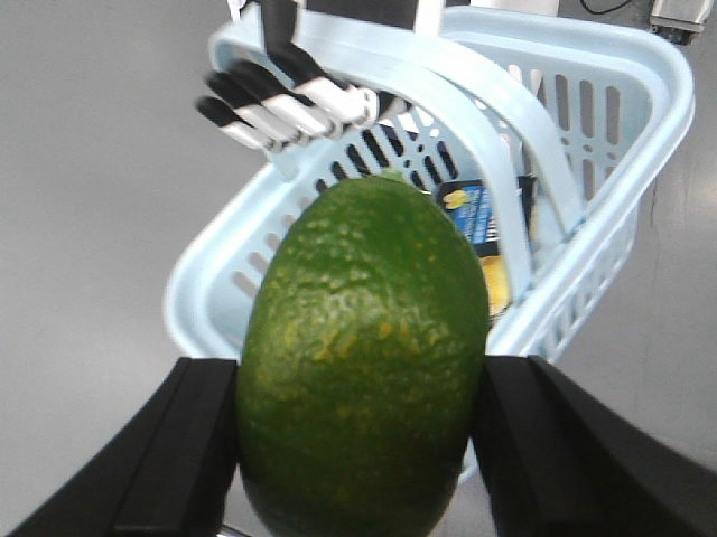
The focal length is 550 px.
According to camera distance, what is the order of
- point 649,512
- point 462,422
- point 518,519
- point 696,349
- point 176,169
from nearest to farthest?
point 649,512 < point 518,519 < point 462,422 < point 696,349 < point 176,169

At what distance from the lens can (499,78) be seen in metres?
0.273

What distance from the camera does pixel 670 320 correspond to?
1068 mm

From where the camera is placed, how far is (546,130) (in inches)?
10.76

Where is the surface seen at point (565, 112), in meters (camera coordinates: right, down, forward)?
(0.139, -0.092, 0.370)

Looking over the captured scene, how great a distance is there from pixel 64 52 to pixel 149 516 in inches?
65.66

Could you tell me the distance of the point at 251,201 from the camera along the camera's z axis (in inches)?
15.95

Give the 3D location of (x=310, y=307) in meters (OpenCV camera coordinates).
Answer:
(-0.008, 0.011, 0.106)

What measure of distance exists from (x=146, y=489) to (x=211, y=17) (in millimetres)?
1566

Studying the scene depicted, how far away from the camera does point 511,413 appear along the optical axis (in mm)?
101

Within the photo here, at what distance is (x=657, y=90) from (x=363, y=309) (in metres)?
0.275

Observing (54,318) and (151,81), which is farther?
(151,81)

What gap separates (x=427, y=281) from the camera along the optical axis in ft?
0.359

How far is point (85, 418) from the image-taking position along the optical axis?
3.607ft

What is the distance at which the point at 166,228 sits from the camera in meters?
1.240

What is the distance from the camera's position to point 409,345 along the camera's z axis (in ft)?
0.341

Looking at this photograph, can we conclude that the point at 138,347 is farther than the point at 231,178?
No

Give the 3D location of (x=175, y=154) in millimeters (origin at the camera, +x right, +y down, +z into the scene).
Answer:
(-421, -226, 1313)

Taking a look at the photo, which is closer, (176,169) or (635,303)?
(635,303)

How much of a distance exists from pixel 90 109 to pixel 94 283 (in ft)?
1.539

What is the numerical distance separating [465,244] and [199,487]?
0.074 meters

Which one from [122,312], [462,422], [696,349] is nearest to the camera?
[462,422]

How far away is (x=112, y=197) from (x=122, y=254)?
151mm
